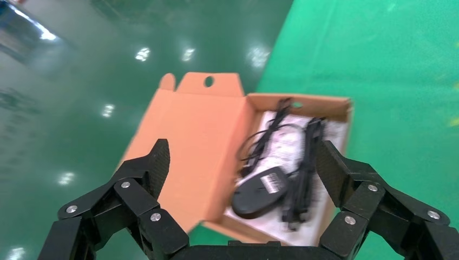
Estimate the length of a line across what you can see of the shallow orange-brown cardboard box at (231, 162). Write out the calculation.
Real size ~ 23.3 cm
Edge pixels: (216, 230), (246, 96)
Size in pixels = sqrt((246 - 216)**2 + (230 - 96)**2) = 137 px
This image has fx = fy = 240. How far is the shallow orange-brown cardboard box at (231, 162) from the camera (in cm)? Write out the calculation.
Distance from the camera = focal length * real size / size in pixels = 240 * 23.3 / 137 = 40.8 cm
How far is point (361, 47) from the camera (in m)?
0.432
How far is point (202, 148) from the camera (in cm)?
42.0
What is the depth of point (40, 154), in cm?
69.0
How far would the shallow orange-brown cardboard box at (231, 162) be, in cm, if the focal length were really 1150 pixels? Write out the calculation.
Distance from the camera = focal length * real size / size in pixels = 1150 * 23.3 / 137 = 195.6 cm
